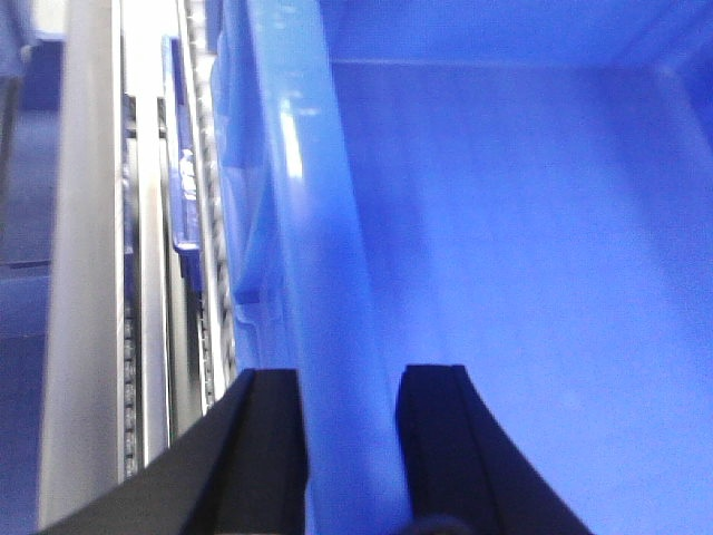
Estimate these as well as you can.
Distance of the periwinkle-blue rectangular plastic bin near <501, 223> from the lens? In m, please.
Roughly 0.308 meters.

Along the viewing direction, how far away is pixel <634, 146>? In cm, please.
Roughly 34.3 centimeters.

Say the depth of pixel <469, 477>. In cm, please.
Roughly 7.6 centimeters.

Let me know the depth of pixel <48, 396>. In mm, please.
Roughly 280 millimeters.

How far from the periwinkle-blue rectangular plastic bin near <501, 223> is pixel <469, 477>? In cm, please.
Roughly 24.6 centimeters.

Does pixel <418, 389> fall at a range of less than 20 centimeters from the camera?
Yes.

